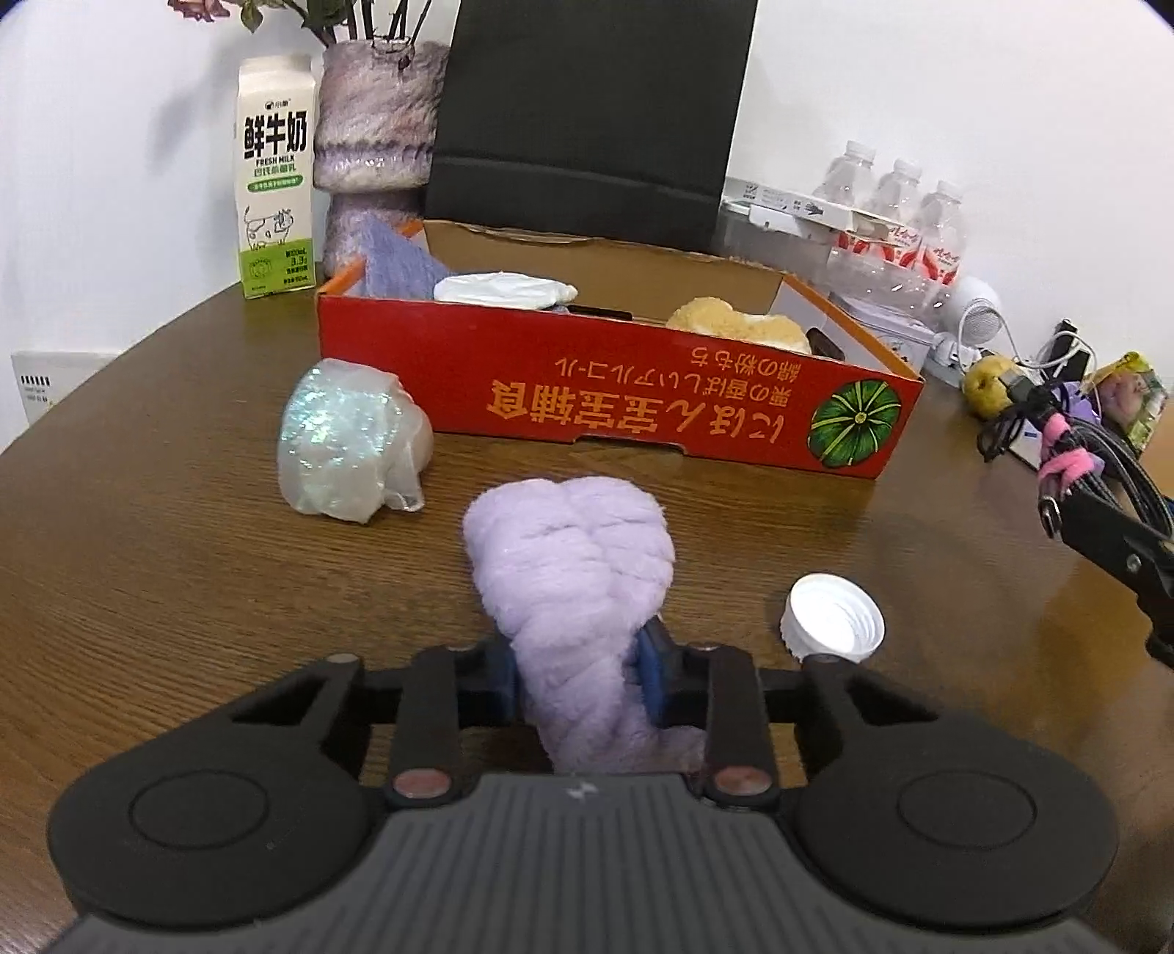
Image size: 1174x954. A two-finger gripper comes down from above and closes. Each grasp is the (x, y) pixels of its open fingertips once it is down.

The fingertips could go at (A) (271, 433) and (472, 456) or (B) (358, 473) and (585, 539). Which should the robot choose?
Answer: A

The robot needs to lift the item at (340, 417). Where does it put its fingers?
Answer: [[269, 454], [452, 456]]

